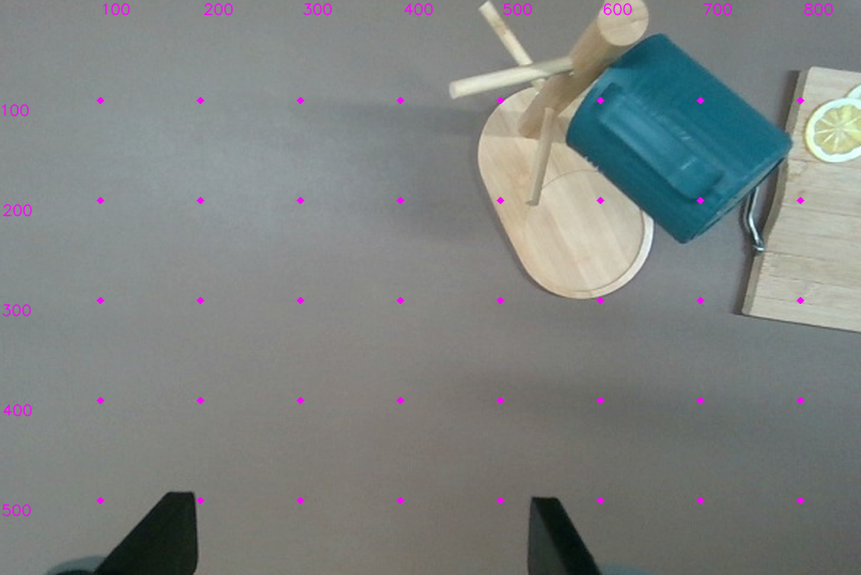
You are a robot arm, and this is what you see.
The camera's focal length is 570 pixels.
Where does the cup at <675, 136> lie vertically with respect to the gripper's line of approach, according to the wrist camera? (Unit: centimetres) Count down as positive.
-14.3
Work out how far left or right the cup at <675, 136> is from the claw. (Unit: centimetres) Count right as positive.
15.3
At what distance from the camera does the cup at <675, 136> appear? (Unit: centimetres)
29.0
